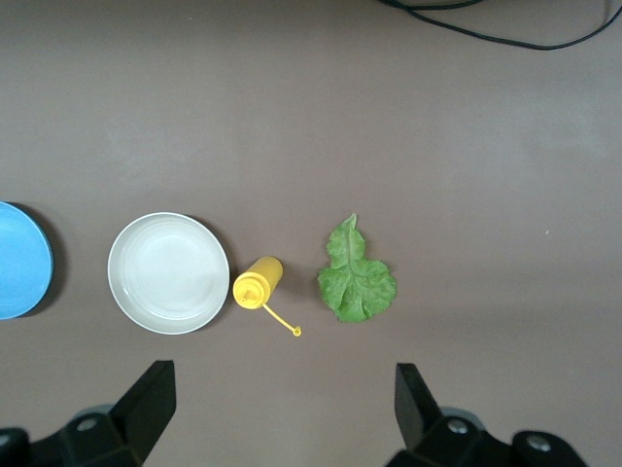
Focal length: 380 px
quick check: the bottle left or right of the tool tip Left
Along the line the hand is pointing, how far ahead of the fingertips does the lettuce leaf lie? 420 mm
Need the left-right offset of the lettuce leaf wrt the fingertips. Right 82 mm
how much further forward from the gripper tips to the bottle 295 mm
